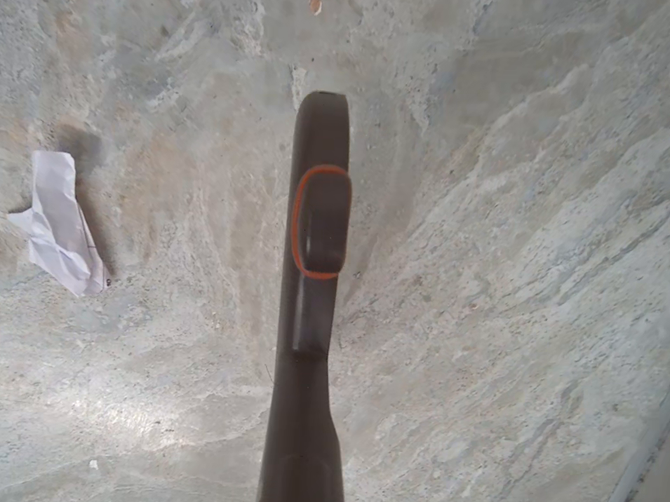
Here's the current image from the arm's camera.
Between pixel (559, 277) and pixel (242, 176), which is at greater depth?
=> pixel (559, 277)
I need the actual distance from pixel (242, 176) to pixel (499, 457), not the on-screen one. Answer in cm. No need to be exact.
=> 27 cm
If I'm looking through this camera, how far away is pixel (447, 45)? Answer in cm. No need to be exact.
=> 32 cm
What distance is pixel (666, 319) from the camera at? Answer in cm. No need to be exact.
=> 37 cm
